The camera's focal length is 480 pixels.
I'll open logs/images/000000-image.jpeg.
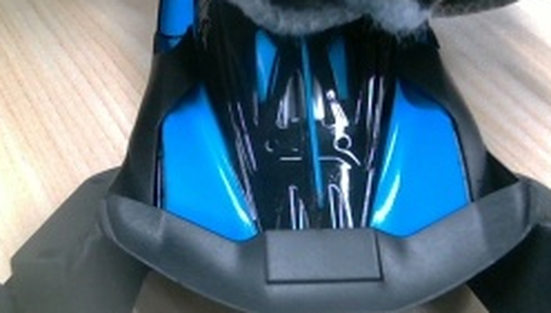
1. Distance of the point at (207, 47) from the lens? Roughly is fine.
The depth of the point at (207, 47) is 0.09 metres.
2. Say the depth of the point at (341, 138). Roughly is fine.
The camera's distance to the point at (341, 138) comes out to 0.09 metres.
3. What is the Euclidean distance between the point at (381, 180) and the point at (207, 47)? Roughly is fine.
Measured in 3D, the distance from the point at (381, 180) to the point at (207, 47) is 0.04 metres.
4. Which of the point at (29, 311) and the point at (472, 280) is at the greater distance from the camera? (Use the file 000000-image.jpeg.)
Checking the point at (29, 311) against the point at (472, 280), the farther from the camera turns out to be the point at (472, 280).
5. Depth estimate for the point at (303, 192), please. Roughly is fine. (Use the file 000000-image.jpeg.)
The distance between the lens and the point at (303, 192) is 0.08 metres.
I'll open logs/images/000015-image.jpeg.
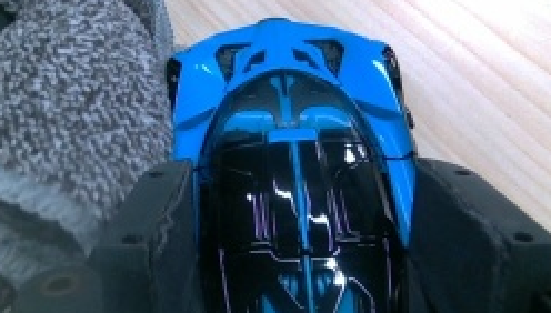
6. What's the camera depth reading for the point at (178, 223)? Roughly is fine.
The point at (178, 223) has a depth from the camera of 0.08 metres.
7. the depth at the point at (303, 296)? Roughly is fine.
Looking through the camera, the point at (303, 296) is about 0.09 metres away.
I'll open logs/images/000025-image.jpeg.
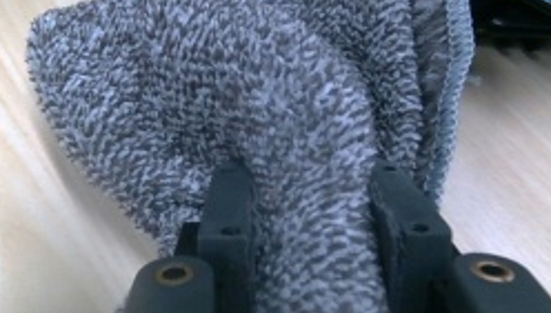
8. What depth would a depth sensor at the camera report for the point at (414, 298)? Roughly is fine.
The point at (414, 298) appears at a camera distance of 0.07 metres.
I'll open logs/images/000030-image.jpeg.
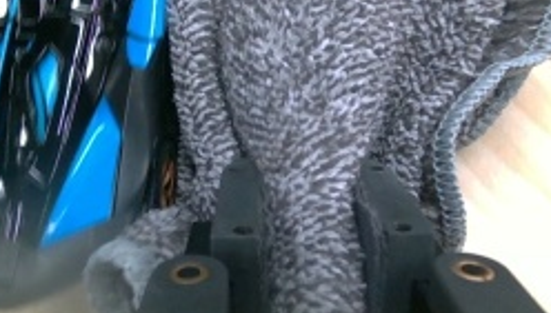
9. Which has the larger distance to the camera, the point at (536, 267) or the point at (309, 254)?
As for the point at (536, 267) and the point at (309, 254), the farther away is the point at (536, 267).
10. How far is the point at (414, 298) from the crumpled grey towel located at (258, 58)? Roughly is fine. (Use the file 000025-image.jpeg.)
Measured in 3D, the distance from the point at (414, 298) to the crumpled grey towel located at (258, 58) is 0.05 metres.
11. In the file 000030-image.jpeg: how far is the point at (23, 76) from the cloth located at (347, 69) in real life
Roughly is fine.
The estimated distance from the point at (23, 76) to the cloth located at (347, 69) is 0.07 metres.
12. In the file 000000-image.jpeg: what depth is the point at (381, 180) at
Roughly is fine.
The range from the camera to the point at (381, 180) is 0.08 metres.
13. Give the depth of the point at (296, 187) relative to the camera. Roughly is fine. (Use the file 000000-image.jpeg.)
The range from the camera to the point at (296, 187) is 0.08 metres.
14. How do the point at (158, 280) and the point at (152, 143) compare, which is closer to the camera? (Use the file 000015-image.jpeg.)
For the point at (158, 280) versus the point at (152, 143), closer to the camera is the point at (158, 280).
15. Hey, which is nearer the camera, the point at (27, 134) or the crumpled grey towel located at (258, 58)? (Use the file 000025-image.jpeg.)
Of the point at (27, 134) and the crumpled grey towel located at (258, 58), nearest the camera position is the crumpled grey towel located at (258, 58).
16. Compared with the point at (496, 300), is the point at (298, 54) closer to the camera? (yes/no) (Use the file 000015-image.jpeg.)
No.
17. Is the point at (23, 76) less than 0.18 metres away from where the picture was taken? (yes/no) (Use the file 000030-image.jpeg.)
Yes.
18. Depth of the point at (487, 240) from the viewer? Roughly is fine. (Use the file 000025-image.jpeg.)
The distance between the lens and the point at (487, 240) is 0.12 metres.
